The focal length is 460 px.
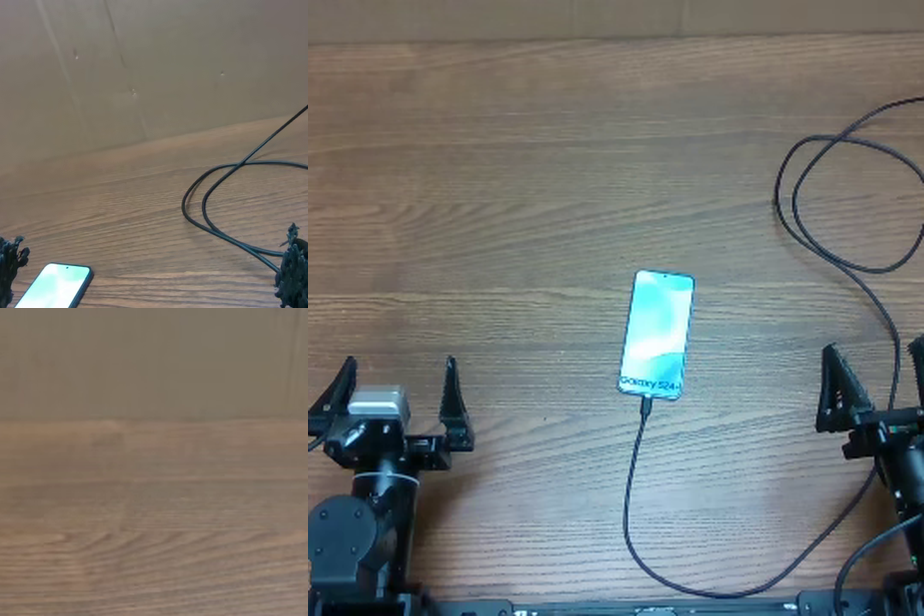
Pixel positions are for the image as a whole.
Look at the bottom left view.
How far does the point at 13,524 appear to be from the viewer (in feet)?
1.37

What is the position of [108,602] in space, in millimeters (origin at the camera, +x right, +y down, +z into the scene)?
(-33, 101, 328)

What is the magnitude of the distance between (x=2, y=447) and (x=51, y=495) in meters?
0.14

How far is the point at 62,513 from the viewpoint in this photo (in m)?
0.43

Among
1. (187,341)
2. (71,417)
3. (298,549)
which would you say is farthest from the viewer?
(71,417)

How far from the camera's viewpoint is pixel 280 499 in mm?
438

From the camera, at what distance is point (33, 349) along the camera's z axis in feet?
1.89

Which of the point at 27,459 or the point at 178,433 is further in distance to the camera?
the point at 178,433

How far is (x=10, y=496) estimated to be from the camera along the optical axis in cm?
46.0

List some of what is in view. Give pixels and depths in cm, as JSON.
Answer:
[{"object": "brown cardboard wall", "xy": [150, 311], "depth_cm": 55.1}]

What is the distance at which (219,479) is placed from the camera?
47.4cm

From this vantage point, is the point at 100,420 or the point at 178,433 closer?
the point at 178,433

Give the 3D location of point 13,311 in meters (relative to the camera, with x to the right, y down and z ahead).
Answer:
(-0.164, -0.176, 0.554)

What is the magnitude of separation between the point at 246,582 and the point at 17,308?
41.3cm

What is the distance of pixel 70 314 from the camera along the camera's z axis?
0.55 metres

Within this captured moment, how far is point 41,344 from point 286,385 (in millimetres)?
310

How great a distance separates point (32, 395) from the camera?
1.978 feet

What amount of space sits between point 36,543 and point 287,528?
21.8cm
